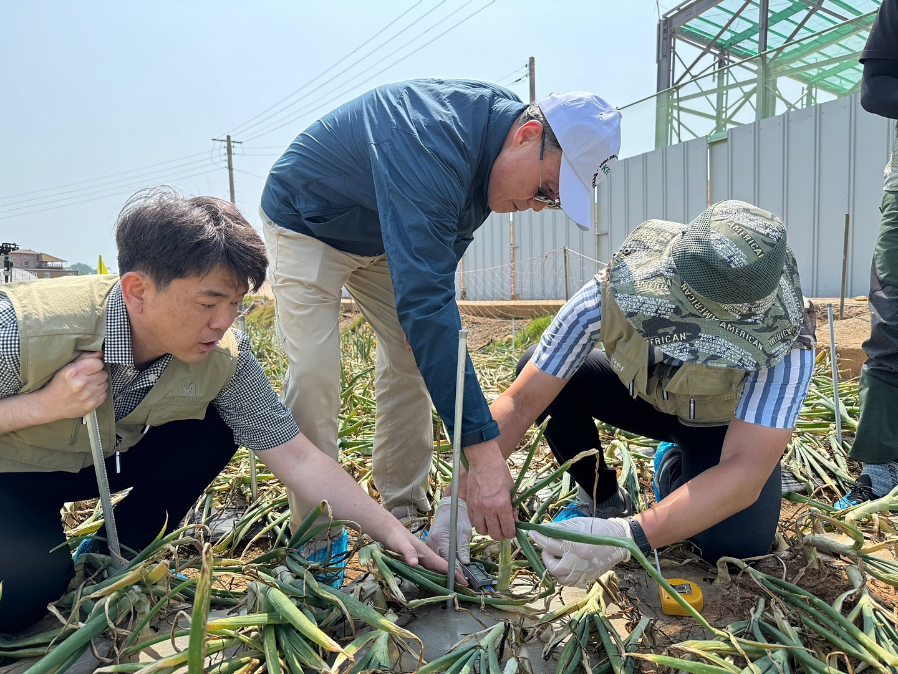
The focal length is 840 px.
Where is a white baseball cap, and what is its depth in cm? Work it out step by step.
Location: (583, 147)
Endpoints: (581, 91), (585, 228)
Span in the image = √((585 - 581)² + (228 - 91)²) = 137 px
Real span ≈ 25.6 cm
Depth = focal length × real span / span in the image = 840 × 25.6 / 137 = 157.0 cm
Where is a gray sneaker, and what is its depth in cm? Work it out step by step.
Location: (601, 510)
Endpoints: (552, 518), (632, 502)
Span in the image = √((632 - 552)² + (518 - 502)²) = 82 px
Real span ≈ 17.9 cm
Depth = focal length × real span / span in the image = 840 × 17.9 / 82 = 183.4 cm
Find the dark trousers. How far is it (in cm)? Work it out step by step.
Location: (655, 426)
Endpoints: (519, 363), (772, 535)
Span in the image = √((772 - 519)² + (535 - 363)²) = 306 px
Real span ≈ 66.5 cm
Depth = focal length × real span / span in the image = 840 × 66.5 / 306 = 182.5 cm
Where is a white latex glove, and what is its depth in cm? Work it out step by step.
Location: (583, 553)
Endpoints: (543, 562), (632, 535)
Span in the image = √((632 - 543)² + (562 - 535)²) = 93 px
Real span ≈ 15.5 cm
Depth = focal length × real span / span in the image = 840 × 15.5 / 93 = 140.0 cm
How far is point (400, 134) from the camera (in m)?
1.514
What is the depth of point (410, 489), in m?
1.932
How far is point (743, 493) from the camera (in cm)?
146.1
